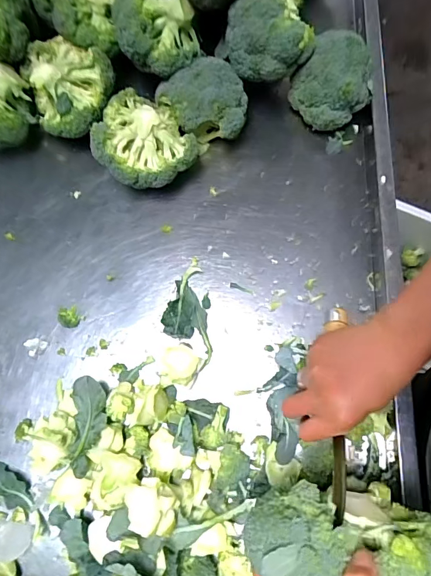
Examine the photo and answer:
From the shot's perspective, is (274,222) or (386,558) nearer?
(386,558)

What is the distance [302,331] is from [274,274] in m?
0.08

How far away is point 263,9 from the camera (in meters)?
0.48

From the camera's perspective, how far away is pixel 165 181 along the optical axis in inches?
21.03

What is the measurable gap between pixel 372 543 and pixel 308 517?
0.05 meters

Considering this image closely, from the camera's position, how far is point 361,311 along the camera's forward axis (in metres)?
0.53

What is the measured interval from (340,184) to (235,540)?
0.47 metres

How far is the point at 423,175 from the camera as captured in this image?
4.670 ft

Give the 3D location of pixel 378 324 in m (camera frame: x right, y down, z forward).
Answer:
(0.140, 0.032, 0.359)

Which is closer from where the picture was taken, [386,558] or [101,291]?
[386,558]

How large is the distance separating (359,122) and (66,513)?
63.1 centimetres

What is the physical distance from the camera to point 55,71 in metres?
0.54

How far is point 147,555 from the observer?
0.42 m

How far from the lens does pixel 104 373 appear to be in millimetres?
522

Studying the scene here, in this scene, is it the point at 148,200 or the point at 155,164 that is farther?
the point at 148,200

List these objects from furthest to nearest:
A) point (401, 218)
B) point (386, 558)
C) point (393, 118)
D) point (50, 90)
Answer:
point (393, 118), point (401, 218), point (50, 90), point (386, 558)

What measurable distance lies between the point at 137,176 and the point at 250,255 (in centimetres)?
17.8

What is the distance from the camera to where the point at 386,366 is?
35.1 cm

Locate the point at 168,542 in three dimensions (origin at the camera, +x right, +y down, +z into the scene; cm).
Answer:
(-4.8, 25.7, 42.1)

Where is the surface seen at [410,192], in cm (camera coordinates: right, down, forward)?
(66.4, -32.4, 141.8)

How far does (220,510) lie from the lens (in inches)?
17.76

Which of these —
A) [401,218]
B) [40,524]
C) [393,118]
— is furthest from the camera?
[393,118]

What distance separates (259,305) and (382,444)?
21.5 cm
